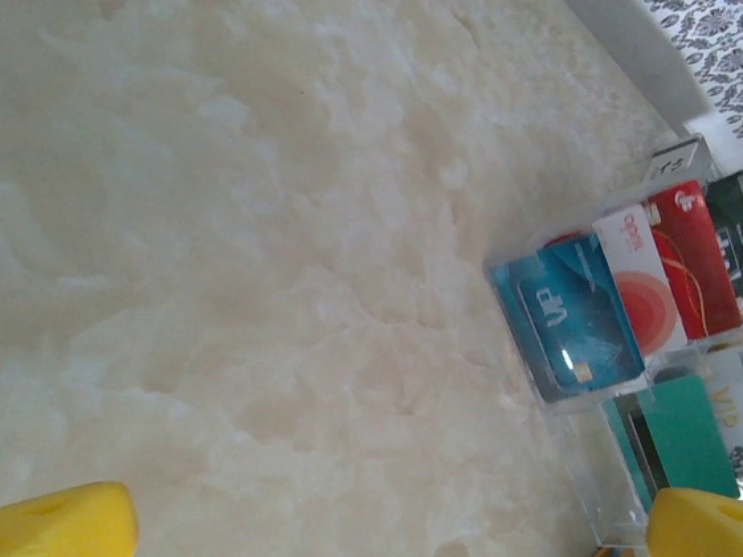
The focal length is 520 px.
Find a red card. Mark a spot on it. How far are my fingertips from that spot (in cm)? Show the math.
Where the fingertips would meet: at (391, 511), depth ~ 9.4 cm
Red card: at (685, 237), depth ~ 28.6 cm
Ahead = object depth - fingertip depth = 28.6 - 9.4 = 19.2 cm
Right of the fingertips ~ 16.4 cm
Down from the fingertips ~ -8.1 cm
Straight-line distance = sqrt(ahead**2 + right**2 + down**2) = sqrt(19.2**2 + 16.4**2 + (-8.1)**2) = 26.5 cm
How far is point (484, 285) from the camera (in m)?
0.29
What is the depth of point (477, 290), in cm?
28.6
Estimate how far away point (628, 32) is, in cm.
47.6
